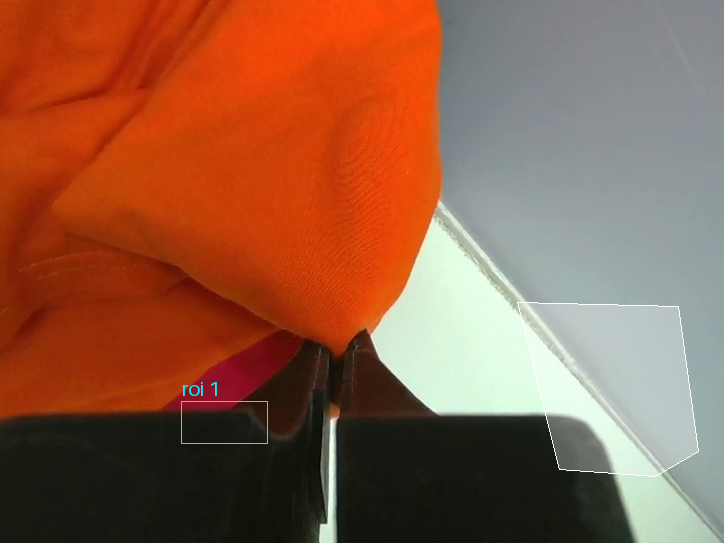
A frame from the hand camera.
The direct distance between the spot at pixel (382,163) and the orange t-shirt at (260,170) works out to 1.6 inches.
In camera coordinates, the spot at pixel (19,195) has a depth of 5.6 inches.
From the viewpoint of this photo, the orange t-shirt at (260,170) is 5.7 inches away.
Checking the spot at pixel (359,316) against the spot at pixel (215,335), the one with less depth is the spot at pixel (359,316).
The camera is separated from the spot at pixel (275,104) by 6.1 inches.
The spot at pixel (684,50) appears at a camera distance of 9.2 inches.
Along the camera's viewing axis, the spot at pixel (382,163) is 5.7 inches out.
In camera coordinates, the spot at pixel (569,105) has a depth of 11.6 inches.
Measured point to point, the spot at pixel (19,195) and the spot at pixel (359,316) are 4.6 inches apart.
